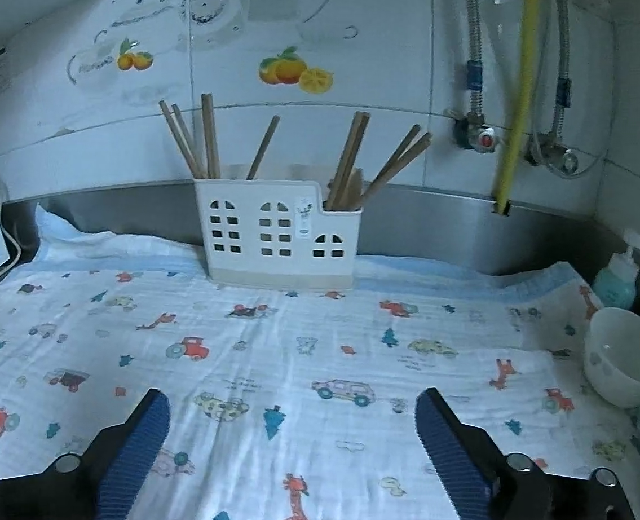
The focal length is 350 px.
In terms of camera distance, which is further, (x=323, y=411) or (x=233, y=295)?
(x=233, y=295)

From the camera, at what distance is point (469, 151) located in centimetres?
45.2

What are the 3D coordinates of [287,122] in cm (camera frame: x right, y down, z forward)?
(-4.1, -19.1, 45.4)

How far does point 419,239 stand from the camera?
19.36 inches

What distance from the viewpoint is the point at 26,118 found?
437 mm

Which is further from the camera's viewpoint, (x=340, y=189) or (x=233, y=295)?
(x=233, y=295)

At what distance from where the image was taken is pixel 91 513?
46mm

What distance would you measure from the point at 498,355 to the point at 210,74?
507 millimetres

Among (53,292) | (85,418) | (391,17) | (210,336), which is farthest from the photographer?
(53,292)

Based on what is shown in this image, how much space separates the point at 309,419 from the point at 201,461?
94mm

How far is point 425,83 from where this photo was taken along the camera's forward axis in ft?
1.362

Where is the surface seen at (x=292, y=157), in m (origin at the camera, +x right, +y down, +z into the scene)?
(-0.036, -0.145, 0.477)

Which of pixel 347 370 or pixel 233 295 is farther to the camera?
pixel 233 295

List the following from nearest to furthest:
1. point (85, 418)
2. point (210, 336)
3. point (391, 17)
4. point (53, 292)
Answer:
point (85, 418) < point (210, 336) < point (391, 17) < point (53, 292)

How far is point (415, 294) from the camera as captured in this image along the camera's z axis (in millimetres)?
435

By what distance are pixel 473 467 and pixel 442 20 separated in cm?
50.3

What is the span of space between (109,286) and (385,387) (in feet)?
1.271

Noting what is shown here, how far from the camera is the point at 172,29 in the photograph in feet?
1.275

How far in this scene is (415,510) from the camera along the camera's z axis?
0.616 feet

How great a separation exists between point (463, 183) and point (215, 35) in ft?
1.346

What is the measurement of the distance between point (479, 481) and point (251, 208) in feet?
1.175

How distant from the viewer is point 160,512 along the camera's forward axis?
0.567 feet

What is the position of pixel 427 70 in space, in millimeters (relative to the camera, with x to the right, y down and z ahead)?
(148, -259, 406)
